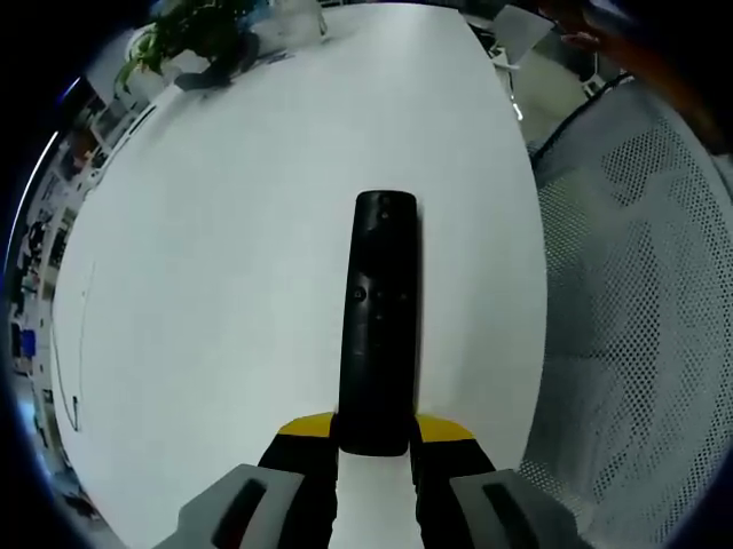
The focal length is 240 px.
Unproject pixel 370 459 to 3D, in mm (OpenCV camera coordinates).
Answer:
(-5, 96, 117)

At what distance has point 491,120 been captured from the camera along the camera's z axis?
0.565 ft

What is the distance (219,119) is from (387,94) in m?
0.223

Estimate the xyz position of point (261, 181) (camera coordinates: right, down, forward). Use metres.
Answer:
(-0.097, -0.093, 0.167)

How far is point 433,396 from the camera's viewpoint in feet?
0.407

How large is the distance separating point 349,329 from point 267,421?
0.269 feet

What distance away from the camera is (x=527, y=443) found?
110 mm

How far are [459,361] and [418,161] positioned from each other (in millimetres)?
144

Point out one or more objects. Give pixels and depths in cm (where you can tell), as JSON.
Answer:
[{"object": "plant", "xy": [202, 34]}, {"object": "mesh chair", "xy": [641, 297]}, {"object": "white table", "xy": [229, 252], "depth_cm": 15.3}, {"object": "long black remote control", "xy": [380, 309], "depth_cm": 12.2}]

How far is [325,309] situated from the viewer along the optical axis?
140mm

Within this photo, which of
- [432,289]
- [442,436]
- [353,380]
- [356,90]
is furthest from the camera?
[356,90]

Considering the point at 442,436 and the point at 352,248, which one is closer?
the point at 442,436

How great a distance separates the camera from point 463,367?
0.415ft

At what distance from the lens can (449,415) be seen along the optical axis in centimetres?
12.1

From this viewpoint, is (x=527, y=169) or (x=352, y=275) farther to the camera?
(x=527, y=169)

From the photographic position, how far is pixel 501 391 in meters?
0.120

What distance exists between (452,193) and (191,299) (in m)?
0.210

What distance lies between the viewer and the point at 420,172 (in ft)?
0.525
